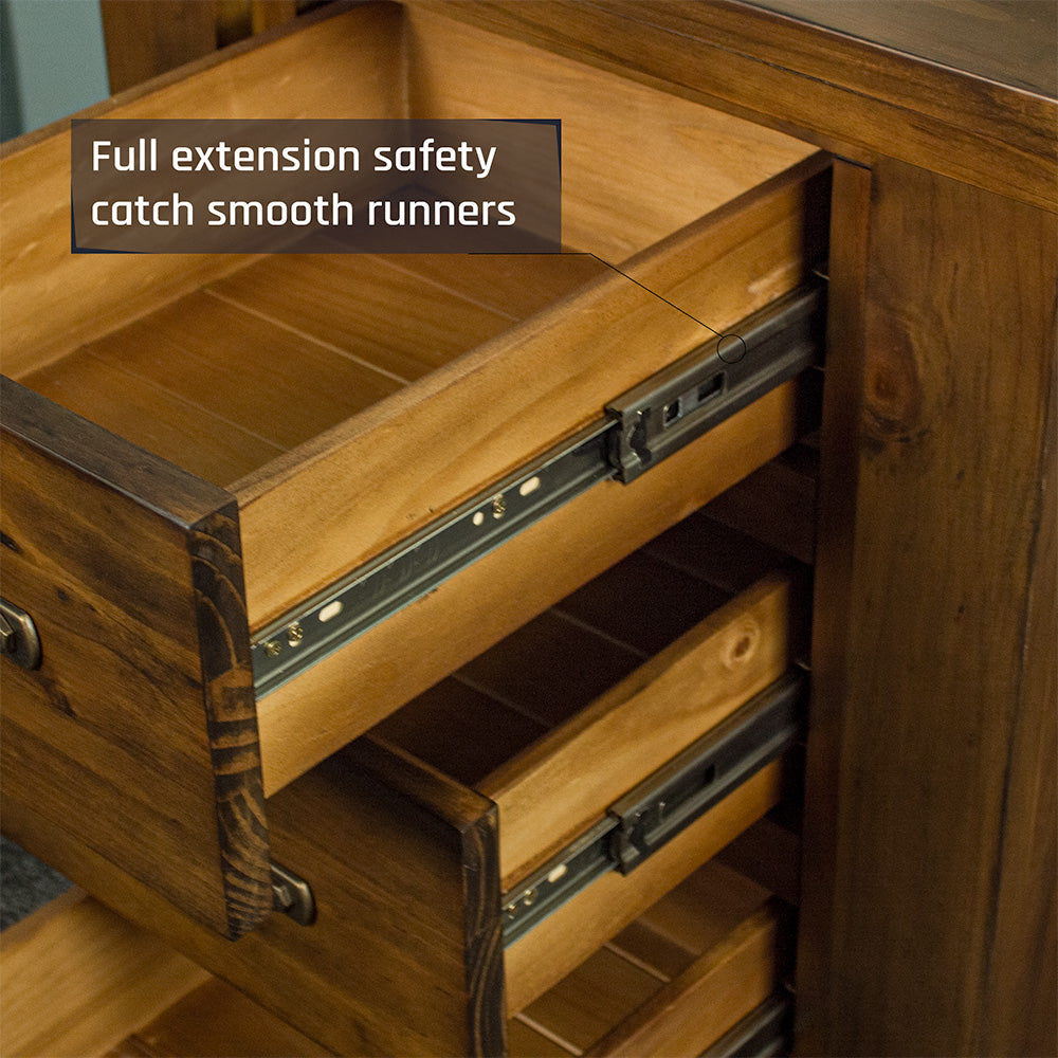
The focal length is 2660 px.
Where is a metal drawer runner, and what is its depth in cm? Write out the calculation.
Pixel: (557, 481)
Edges: (256, 668), (823, 312)
Apparent span = √((823 - 256)² + (668 - 312)²) = 669 px
Real span ≈ 31.0 cm
Depth = focal length · real span / apparent span = 2660 · 31.0 / 669 = 123.3 cm
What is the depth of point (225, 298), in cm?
149.4
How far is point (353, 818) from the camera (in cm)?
120.9
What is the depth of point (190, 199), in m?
1.472
